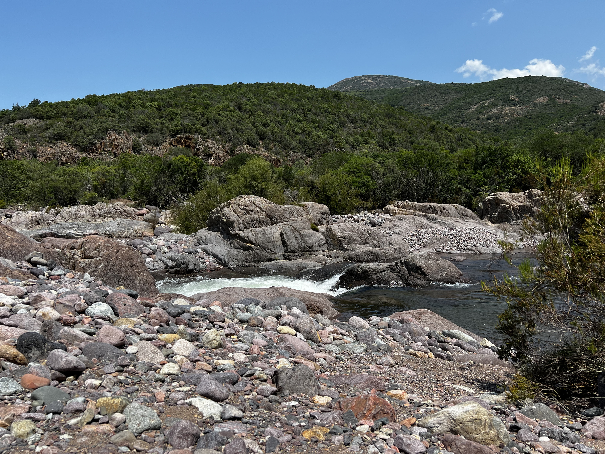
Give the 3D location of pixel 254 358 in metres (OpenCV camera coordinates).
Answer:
(-0.62, 1.68, 4.70)

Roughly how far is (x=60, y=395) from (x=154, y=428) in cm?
92

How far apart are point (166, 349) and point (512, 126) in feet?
277

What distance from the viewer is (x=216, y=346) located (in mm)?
4953

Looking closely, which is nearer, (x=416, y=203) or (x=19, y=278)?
(x=19, y=278)

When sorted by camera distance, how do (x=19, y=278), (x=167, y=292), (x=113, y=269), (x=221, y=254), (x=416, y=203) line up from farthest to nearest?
(x=416, y=203)
(x=221, y=254)
(x=167, y=292)
(x=113, y=269)
(x=19, y=278)

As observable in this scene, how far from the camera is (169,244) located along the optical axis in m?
18.8

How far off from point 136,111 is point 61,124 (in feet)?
31.8

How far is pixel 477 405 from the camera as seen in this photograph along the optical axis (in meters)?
3.40

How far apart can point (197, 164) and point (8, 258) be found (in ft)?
79.7

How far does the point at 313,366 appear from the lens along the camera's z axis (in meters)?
4.74

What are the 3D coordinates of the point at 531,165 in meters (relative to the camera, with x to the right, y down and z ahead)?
(21.81, -5.85, 35.03)

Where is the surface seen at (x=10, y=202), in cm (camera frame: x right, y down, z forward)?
(-2329, -198, 2927)

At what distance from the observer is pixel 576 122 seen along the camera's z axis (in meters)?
65.1

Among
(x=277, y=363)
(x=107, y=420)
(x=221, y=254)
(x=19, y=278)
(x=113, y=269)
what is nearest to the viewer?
(x=107, y=420)

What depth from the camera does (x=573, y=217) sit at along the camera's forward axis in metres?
4.91

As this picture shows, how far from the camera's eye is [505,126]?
74.4m

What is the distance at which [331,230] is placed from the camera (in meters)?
19.8

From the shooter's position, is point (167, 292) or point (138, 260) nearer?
point (138, 260)

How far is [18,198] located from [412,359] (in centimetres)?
3450

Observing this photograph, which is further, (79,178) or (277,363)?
(79,178)

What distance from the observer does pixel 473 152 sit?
132ft

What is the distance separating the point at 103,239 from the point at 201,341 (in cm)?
765
